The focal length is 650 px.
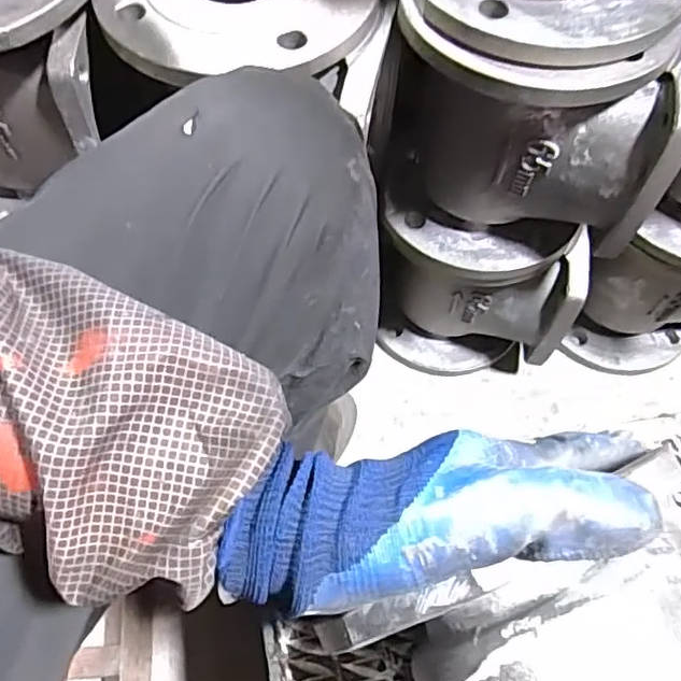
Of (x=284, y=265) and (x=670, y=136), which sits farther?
(x=670, y=136)

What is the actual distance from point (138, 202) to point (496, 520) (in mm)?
190

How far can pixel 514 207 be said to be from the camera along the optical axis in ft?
1.630

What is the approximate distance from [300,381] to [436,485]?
0.402ft

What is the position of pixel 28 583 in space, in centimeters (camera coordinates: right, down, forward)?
(-13.1, 10.2, 27.1)

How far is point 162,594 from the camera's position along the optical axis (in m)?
0.604

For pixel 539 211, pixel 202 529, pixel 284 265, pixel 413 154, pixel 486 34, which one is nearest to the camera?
pixel 202 529

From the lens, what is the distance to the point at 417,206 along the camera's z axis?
0.558 m

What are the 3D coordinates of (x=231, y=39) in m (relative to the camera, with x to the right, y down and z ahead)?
(-0.064, -0.177, 0.381)

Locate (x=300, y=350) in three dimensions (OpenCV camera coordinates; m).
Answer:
(-0.020, 0.005, 0.322)

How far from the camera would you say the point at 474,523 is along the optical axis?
0.214 m

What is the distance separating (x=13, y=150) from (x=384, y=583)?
1.431ft

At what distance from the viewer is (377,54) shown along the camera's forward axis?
40.4cm

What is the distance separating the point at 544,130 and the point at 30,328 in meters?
0.341

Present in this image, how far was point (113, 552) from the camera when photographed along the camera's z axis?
0.224 m

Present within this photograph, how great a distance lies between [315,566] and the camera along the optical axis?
221 mm

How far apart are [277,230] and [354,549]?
13.7 cm

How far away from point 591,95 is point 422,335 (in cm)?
37.6

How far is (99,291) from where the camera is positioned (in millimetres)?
243

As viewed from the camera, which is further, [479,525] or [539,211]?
[539,211]

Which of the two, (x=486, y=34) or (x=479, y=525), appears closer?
(x=479, y=525)

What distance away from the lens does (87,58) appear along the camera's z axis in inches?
16.68

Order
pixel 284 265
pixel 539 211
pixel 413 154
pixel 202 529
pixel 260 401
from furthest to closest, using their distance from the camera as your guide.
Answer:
1. pixel 413 154
2. pixel 539 211
3. pixel 284 265
4. pixel 260 401
5. pixel 202 529
